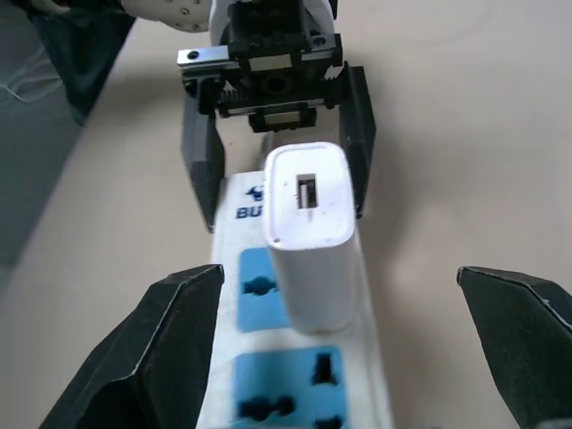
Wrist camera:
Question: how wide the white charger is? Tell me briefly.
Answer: 2 centimetres, roughly.

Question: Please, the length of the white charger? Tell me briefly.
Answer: It's about 6 centimetres long.

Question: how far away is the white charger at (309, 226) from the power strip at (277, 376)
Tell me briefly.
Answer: ~5 centimetres

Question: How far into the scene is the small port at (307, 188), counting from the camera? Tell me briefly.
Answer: The depth is 11 centimetres.

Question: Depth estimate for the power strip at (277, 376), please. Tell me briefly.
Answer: Somewhere near 11 centimetres.

